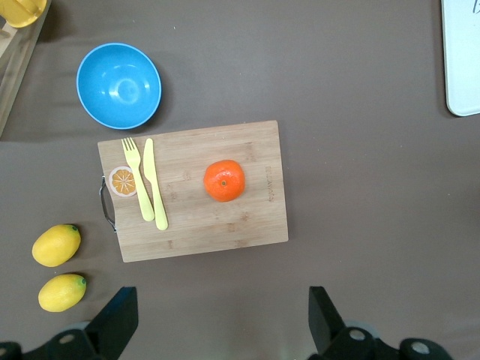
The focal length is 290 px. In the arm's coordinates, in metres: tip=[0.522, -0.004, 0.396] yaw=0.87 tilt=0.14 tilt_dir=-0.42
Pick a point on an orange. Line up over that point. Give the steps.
Orange: at (223, 179)
Going straight down, the gripper lands at: (228, 176)
Error right in the picture ≈ -0.008 m
Error up in the picture ≈ -0.005 m
Picture right, in the arm's axes = (cos(yaw), sin(yaw)) = (cos(0.87), sin(0.87)) = (0.645, 0.764)
Picture up, in the arm's axes = (-sin(yaw), cos(yaw)) = (-0.764, 0.645)
Move = error right × picture right + error up × picture up = -0.008 × (0.645, 0.764) + (-0.005) × (-0.764, 0.645) = (-0.001, -0.009) m
Target = tip + move = (0.522, -0.004) + (-0.001, -0.009) = (0.521, -0.013) m
Distance to move = √((-0.001)² + (-0.009)²) = 0.009 m
Lined up before moving (within 0.02 m)? 0.009 < 0.02, so yes
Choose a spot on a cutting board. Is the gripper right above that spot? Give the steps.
Cutting board: at (204, 225)
Going straight down, the gripper lands at: (228, 176)
Error right in the picture ≈ -0.049 m
Error up in the picture ≈ -0.106 m
Picture right, in the arm's axes = (cos(yaw), sin(yaw)) = (cos(0.87), sin(0.87)) = (0.645, 0.764)
Picture up, in the arm's axes = (-sin(yaw), cos(yaw)) = (-0.764, 0.645)
Move = error right × picture right + error up × picture up = -0.049 × (0.645, 0.764) + (-0.106) × (-0.764, 0.645) = (0.049, -0.106) m
Target = tip + move = (0.522, -0.004) + (0.049, -0.106) = (0.571, -0.110) m
Distance to move = √(0.049² + (-0.106)²) = 0.117 m
Lined up (within 0.02 m)? 0.117 ≥ 0.02, so no
